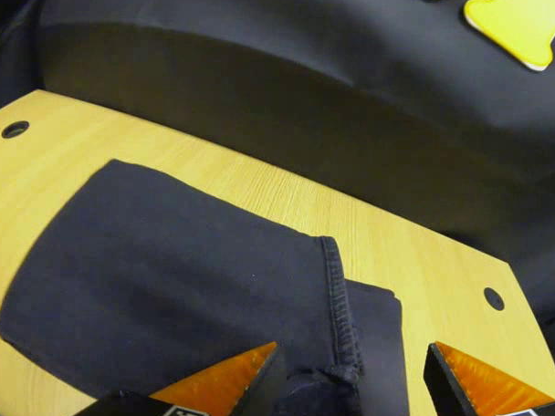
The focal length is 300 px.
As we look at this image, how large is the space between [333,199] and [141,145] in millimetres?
317

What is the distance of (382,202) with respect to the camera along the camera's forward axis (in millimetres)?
460

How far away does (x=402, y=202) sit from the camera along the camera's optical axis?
1.469 ft

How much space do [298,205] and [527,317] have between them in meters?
0.487

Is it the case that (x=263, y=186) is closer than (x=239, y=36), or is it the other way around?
(x=239, y=36)

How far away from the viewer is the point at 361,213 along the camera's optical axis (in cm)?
44.2

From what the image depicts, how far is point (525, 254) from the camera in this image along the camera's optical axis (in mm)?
446

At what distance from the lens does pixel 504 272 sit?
0.451 metres

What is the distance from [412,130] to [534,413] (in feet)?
1.255

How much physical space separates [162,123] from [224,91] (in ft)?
0.449

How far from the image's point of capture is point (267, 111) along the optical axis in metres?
0.386

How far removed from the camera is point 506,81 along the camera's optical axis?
0.852ft

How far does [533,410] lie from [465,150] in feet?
1.309

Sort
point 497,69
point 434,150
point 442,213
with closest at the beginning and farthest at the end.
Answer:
point 497,69 → point 434,150 → point 442,213

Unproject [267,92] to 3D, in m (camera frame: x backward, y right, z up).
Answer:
(-0.365, -0.022, 0.173)

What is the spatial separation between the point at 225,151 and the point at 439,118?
316 mm

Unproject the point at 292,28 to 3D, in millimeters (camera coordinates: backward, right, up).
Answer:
(-297, -3, 248)

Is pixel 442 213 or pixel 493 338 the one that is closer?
pixel 493 338

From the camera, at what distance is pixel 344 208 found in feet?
1.442

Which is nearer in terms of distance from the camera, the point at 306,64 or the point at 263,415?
the point at 263,415

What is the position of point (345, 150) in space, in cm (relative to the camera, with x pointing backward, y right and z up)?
(-40.5, 9.4, 9.4)

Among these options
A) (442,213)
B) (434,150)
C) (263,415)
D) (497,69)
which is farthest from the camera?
(442,213)

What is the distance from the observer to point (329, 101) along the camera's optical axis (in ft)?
1.158
